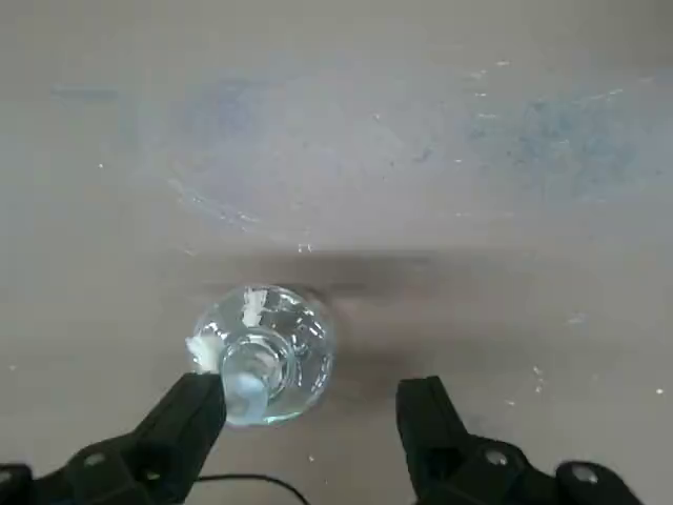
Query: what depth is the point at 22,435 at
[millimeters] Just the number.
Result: 272
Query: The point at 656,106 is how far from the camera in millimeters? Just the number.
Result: 247
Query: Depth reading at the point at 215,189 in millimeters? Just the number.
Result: 254
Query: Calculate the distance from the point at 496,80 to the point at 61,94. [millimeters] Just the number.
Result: 267
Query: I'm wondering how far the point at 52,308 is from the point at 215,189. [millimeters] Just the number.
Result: 133
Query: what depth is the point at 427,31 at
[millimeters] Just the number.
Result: 243
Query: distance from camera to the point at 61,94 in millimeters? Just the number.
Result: 248
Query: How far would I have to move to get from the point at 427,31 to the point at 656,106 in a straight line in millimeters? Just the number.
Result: 148
